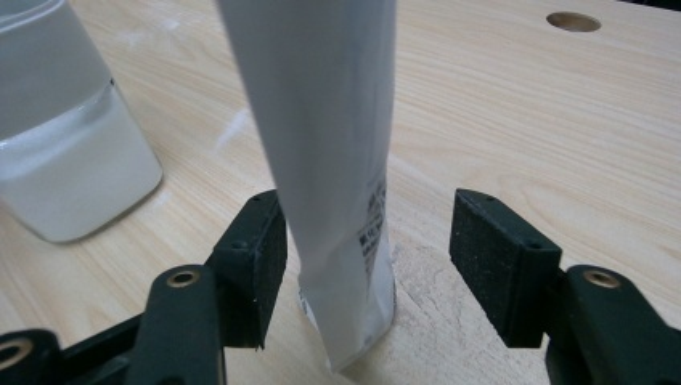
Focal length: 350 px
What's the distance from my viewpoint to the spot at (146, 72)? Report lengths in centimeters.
Approximately 30.0 cm.

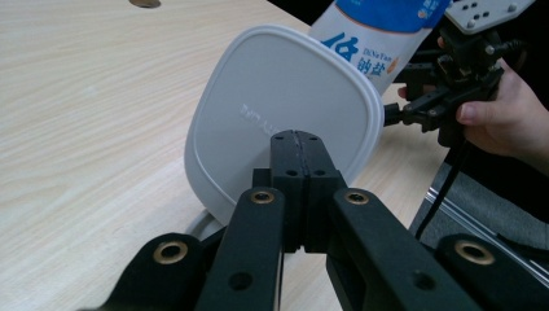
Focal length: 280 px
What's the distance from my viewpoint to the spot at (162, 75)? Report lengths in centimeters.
Approximately 34.7 cm.

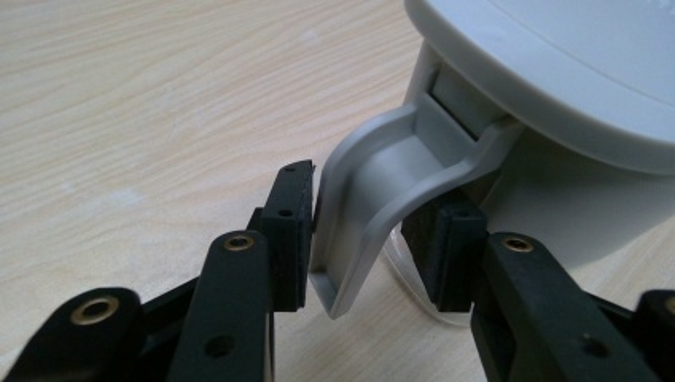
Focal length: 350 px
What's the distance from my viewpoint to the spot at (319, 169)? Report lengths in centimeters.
Approximately 18.4 cm.

